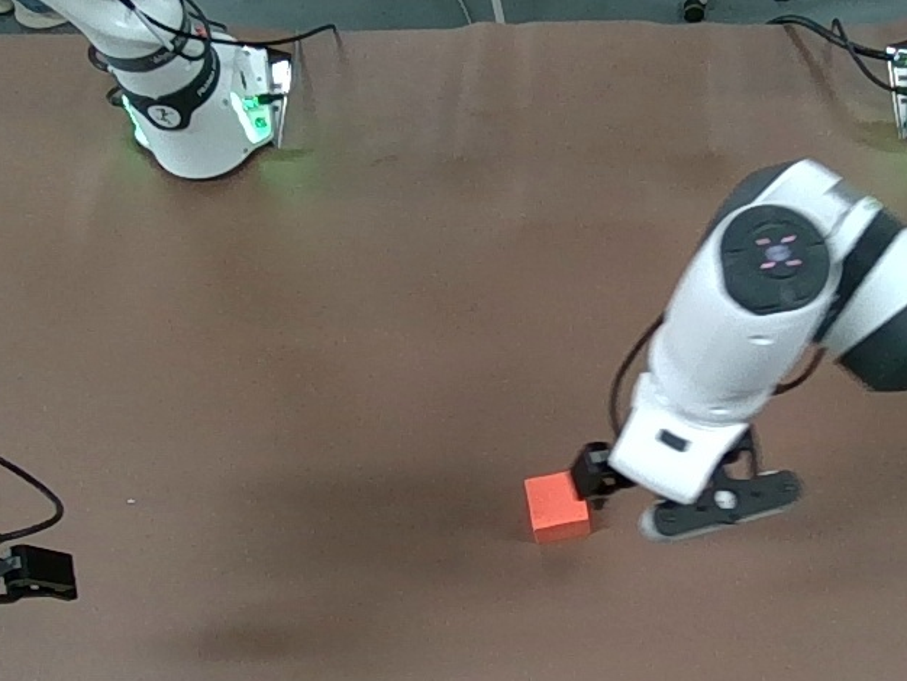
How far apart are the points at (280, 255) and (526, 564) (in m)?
0.530
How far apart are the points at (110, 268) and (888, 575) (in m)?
1.051
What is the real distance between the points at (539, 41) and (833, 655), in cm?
93.0
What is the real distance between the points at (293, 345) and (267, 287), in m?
0.094
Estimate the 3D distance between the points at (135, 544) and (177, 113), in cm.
53.8
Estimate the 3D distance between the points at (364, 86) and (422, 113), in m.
0.098
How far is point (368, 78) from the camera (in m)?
1.350
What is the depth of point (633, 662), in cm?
105.9
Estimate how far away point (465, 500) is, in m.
1.119
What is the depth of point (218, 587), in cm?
109.5
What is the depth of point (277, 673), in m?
1.059
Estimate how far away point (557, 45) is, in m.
1.353
